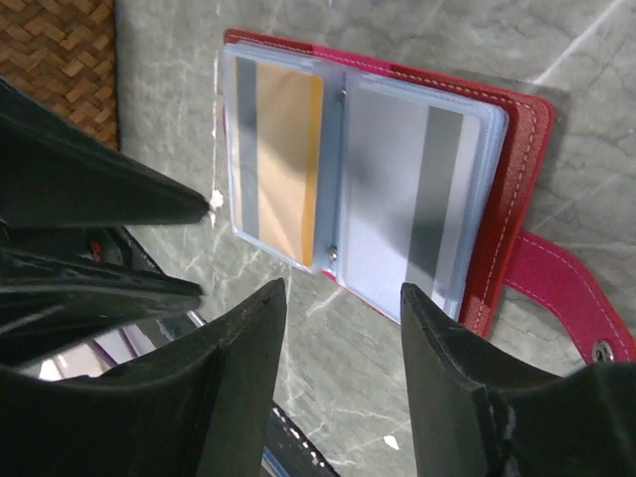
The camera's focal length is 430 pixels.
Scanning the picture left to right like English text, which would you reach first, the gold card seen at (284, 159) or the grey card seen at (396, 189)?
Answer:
the gold card
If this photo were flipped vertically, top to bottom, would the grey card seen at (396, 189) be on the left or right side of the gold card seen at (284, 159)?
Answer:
right
